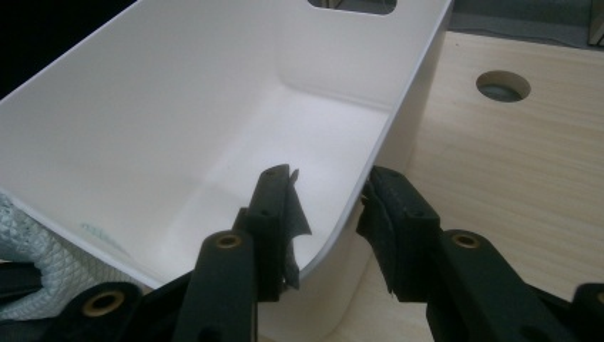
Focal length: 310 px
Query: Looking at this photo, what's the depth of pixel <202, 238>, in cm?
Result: 25.2 cm.
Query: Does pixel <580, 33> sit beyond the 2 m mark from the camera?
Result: No.
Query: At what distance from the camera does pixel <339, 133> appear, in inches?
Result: 11.7 in.
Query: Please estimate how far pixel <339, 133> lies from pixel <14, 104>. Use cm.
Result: 23.3 cm.
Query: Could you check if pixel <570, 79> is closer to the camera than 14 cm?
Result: No.
